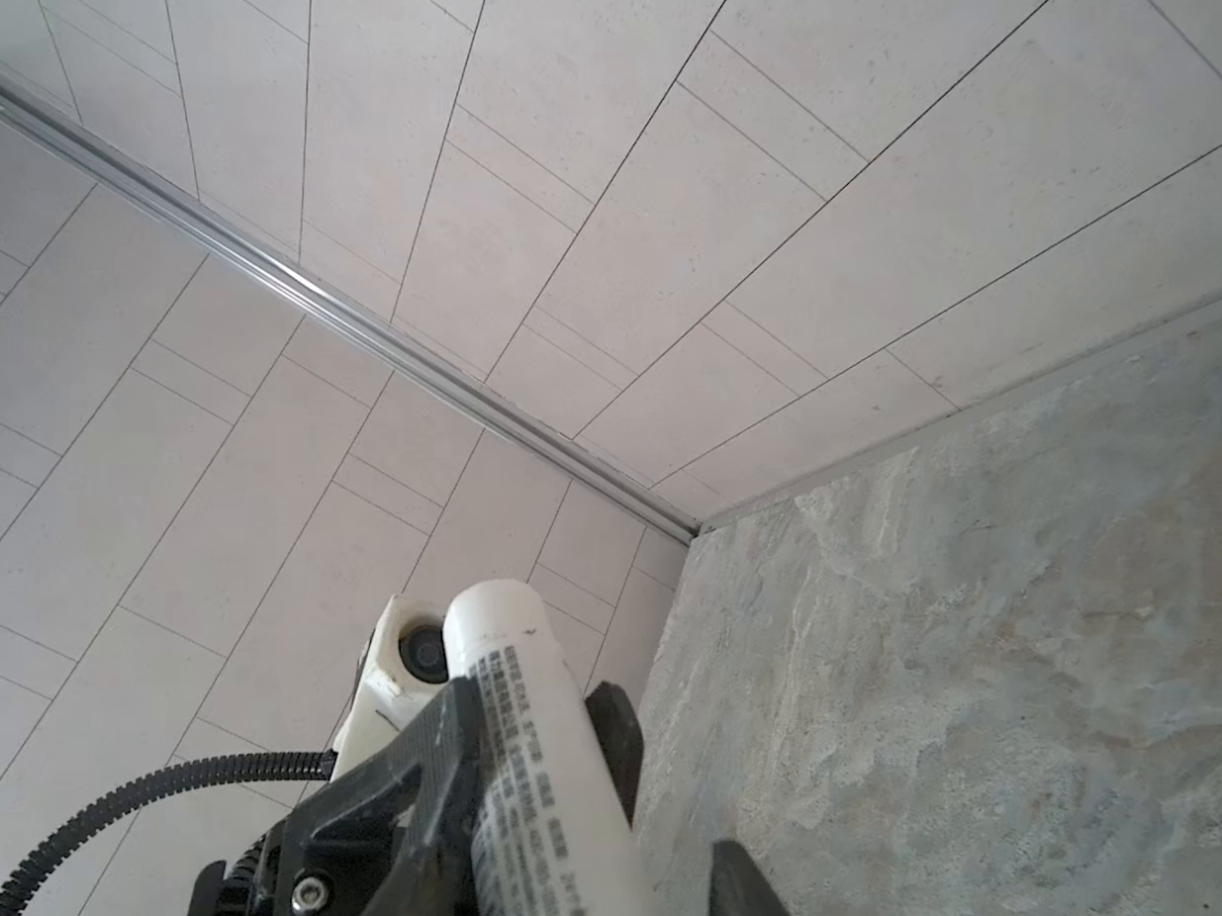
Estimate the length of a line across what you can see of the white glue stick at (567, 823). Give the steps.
True span ≈ 2.3 cm
Edge pixels: (472, 857), (620, 805)
Apparent span = √((620 − 472)² + (857 − 805)²) = 157 px
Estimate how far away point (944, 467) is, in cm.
52.4
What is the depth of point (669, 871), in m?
0.588
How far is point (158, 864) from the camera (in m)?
0.642
